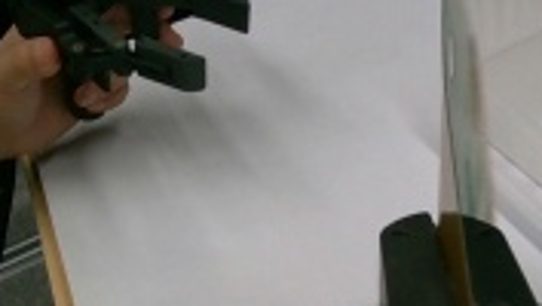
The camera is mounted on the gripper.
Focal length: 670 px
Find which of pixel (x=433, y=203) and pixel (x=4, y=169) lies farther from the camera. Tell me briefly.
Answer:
It's pixel (x=4, y=169).
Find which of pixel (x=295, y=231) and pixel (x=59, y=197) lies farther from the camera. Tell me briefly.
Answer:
It's pixel (x=59, y=197).
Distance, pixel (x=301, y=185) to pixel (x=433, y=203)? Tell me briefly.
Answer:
Approximately 88 mm.
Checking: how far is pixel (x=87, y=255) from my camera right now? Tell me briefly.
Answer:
Pixel (x=87, y=255) sits about 434 mm away.
